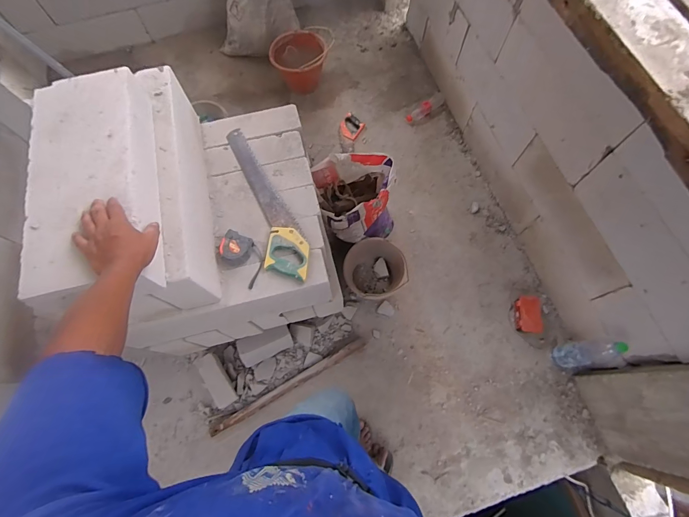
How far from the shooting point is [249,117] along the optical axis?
107.9 centimetres

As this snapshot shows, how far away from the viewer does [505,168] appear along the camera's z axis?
1.497 metres

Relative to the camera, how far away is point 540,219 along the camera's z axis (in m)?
1.379

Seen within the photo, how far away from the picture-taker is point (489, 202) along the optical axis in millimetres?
1609

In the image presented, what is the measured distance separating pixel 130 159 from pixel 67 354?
46.7cm

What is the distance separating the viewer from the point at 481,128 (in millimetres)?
1583

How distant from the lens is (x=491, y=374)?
135.4cm

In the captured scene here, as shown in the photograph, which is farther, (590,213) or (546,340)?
(546,340)

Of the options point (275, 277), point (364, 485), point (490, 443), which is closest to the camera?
point (364, 485)

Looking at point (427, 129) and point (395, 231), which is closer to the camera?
point (395, 231)

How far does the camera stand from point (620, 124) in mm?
943

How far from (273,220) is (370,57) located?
1516 mm

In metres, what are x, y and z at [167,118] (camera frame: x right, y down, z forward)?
(-0.433, -0.342, 0.834)

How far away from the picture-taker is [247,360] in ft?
4.331

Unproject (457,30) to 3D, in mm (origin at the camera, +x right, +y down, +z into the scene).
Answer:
(516, -1045, 1563)

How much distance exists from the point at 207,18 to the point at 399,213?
160.7 centimetres

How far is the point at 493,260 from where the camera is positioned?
59.86 inches

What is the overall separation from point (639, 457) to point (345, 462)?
3.920ft

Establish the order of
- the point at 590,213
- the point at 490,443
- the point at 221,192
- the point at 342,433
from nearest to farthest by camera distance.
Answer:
1. the point at 342,433
2. the point at 221,192
3. the point at 590,213
4. the point at 490,443

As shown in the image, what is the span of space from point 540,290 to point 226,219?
1305mm

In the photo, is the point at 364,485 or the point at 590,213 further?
the point at 590,213

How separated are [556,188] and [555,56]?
0.432m

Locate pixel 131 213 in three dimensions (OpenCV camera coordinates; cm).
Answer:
(-38.4, -8.1, 61.4)
